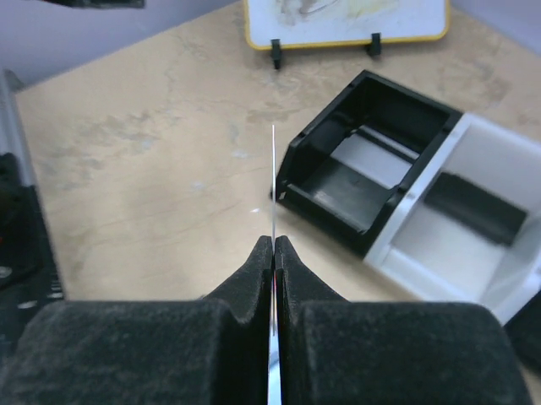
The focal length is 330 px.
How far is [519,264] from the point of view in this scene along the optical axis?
0.936 ft

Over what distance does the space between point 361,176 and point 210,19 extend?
419mm

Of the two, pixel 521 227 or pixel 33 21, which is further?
pixel 33 21

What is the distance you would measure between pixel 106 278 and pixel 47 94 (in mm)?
354

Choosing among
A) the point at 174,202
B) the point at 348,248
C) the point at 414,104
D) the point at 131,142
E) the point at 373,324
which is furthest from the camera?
the point at 131,142

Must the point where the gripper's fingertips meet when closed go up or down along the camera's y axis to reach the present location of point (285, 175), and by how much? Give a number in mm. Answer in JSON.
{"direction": "up", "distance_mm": 49}

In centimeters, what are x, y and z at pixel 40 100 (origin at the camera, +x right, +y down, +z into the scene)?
(-37.4, -16.9, 52.0)

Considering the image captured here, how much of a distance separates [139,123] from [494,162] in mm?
450

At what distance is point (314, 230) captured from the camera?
37.1 cm

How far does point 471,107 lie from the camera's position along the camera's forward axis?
0.440 m

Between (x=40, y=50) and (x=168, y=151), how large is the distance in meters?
0.323

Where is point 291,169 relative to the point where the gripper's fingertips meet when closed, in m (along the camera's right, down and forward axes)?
(0.017, -0.055, 0.198)

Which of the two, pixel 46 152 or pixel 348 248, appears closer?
pixel 348 248

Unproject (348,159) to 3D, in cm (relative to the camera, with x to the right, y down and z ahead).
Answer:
(8.9, -5.9, 40.9)

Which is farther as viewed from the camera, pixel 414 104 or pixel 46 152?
pixel 46 152

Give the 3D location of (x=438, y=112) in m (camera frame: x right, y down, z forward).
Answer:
(0.171, -0.100, 0.348)

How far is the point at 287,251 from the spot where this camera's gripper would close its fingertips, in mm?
31

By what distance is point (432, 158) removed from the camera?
0.312m

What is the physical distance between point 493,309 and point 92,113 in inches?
21.84

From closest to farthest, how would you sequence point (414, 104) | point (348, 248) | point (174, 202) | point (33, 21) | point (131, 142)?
point (348, 248) → point (414, 104) → point (174, 202) → point (131, 142) → point (33, 21)

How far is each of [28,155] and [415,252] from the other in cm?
52.4

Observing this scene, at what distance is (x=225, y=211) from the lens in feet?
1.286

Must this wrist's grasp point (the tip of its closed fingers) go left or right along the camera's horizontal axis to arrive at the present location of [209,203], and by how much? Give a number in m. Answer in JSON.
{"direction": "left", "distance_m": 0.079}

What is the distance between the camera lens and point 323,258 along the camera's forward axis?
0.354 meters

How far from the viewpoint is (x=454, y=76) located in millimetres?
472

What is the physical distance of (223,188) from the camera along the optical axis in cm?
40.8

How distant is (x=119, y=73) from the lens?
53.5 centimetres
